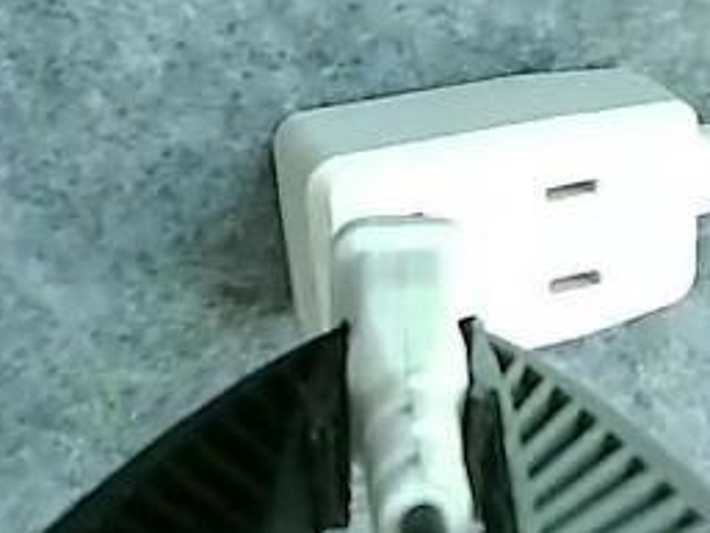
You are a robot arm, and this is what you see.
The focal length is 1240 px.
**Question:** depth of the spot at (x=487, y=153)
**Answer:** 13.7 cm

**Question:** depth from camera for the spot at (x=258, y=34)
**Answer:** 14.5 cm

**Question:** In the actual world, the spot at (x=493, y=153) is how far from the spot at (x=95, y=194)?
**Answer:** 4.7 cm

